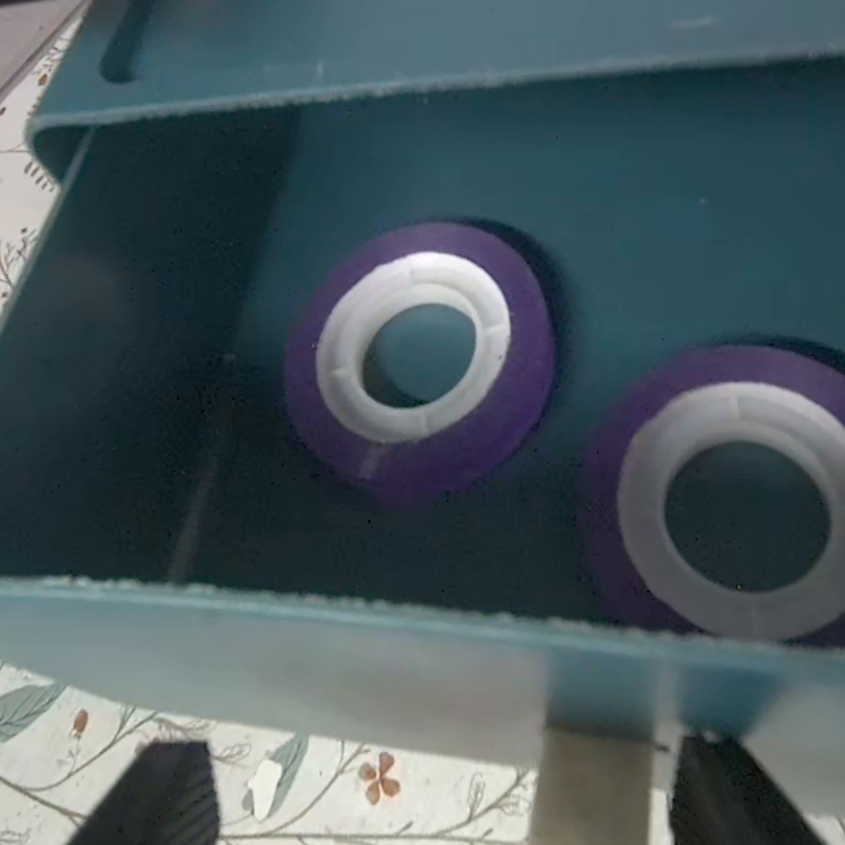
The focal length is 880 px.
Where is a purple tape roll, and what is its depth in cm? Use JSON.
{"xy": [412, 451], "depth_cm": 15.1}
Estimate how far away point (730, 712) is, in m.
0.09
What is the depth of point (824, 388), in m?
0.14
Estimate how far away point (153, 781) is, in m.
0.09
